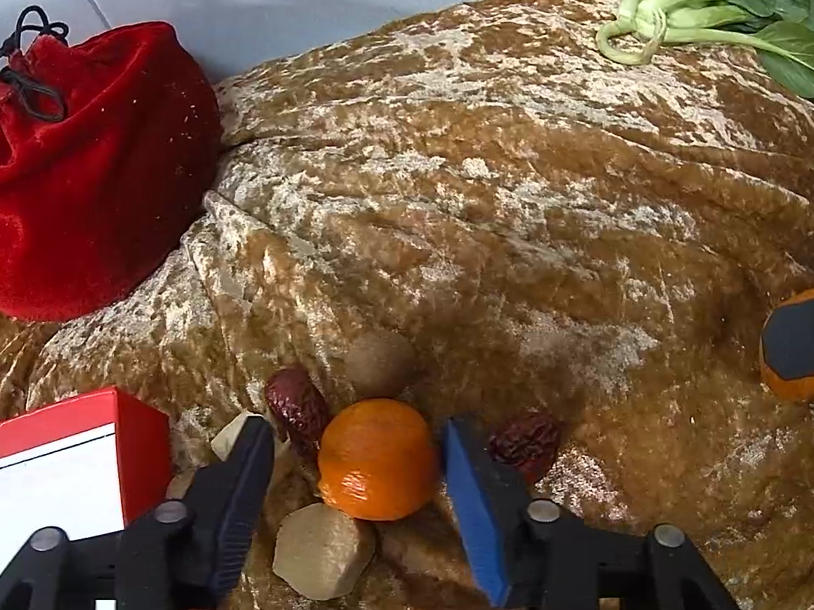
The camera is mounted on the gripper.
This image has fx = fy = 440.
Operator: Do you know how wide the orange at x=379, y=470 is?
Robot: 32 mm.
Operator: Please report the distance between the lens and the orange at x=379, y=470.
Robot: 106 mm.
